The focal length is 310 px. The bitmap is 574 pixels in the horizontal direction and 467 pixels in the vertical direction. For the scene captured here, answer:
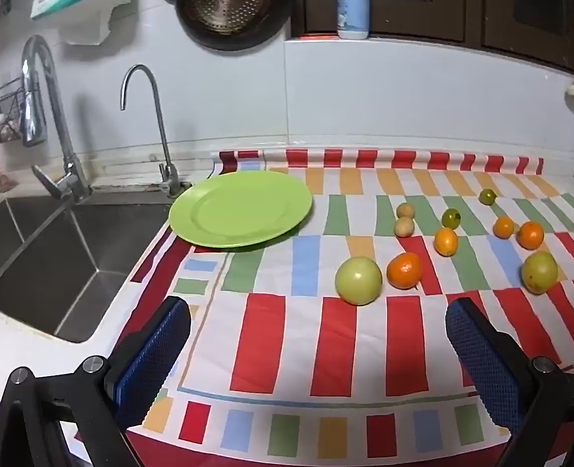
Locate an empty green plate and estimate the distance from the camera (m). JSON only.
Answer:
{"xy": [241, 208], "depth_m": 0.485}

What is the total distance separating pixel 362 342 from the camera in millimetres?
275

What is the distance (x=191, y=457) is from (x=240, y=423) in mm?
52

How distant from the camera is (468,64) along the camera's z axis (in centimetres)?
45.3

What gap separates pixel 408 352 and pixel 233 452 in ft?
0.581

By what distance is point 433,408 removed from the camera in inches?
8.14

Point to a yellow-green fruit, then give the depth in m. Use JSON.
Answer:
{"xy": [538, 272], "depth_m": 0.264}

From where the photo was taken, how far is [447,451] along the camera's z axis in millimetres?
172

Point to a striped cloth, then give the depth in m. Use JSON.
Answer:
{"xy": [331, 347], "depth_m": 0.274}

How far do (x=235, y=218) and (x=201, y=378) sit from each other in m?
0.259

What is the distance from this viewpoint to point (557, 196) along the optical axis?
43.6 cm

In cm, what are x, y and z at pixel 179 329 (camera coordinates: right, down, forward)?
(-3.6, 3.2, 9.7)

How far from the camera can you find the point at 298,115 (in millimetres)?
566

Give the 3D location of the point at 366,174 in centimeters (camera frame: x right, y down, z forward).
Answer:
(14.9, -11.0, 56.1)

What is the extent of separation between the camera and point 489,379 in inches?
2.57

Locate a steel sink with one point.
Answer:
(35,262)

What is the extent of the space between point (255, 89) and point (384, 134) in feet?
0.878

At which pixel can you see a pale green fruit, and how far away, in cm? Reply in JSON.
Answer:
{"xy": [358, 280], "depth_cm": 29.7}

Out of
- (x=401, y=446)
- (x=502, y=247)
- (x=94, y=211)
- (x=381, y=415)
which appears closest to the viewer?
(x=401, y=446)

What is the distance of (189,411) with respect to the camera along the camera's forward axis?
225 mm

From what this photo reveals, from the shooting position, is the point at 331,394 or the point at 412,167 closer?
the point at 331,394

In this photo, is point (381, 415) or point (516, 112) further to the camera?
point (516, 112)
